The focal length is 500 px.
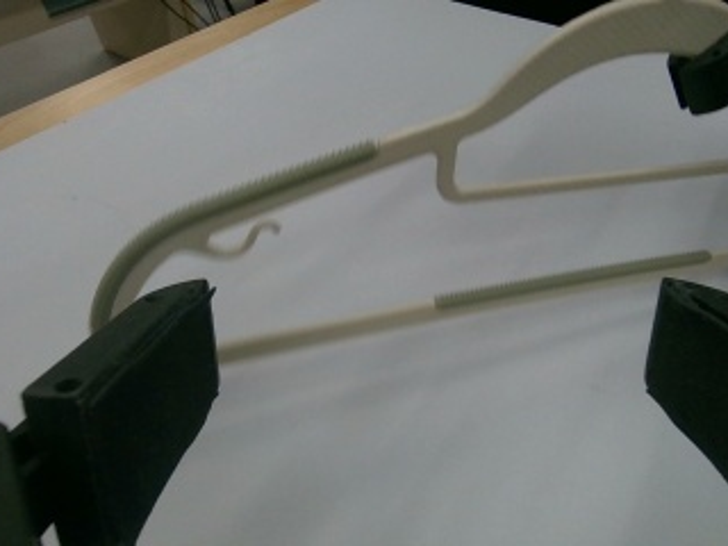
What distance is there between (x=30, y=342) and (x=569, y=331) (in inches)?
10.80

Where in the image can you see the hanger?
(296, 180)

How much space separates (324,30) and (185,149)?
0.224m

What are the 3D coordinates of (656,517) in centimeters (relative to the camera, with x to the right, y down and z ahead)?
(11.4, 9.5, 18.6)

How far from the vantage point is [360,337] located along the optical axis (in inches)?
9.78

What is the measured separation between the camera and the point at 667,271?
0.871ft

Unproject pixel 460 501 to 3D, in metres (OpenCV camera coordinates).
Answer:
(0.039, 0.091, 0.194)

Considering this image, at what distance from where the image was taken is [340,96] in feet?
1.358

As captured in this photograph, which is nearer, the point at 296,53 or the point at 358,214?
the point at 358,214

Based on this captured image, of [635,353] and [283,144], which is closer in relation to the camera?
[635,353]

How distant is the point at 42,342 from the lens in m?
0.256

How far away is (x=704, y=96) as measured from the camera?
181 millimetres

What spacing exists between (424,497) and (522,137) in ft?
0.887

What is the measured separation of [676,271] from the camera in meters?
0.266

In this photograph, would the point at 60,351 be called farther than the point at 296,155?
No

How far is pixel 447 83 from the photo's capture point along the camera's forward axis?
0.424 metres

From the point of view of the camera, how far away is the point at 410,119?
38.5cm

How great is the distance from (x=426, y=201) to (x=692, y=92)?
16.2 centimetres
